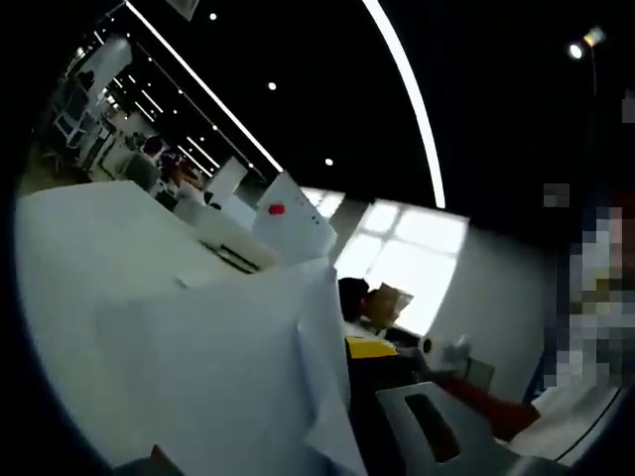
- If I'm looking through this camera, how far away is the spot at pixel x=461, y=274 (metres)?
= 2.326
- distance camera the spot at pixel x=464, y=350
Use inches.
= 9.1
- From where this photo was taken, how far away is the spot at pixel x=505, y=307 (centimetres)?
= 179.4
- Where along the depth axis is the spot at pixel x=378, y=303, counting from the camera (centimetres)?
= 174.5
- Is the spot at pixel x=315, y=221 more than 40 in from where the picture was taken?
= yes
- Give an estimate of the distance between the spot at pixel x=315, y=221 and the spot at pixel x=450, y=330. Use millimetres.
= 1990
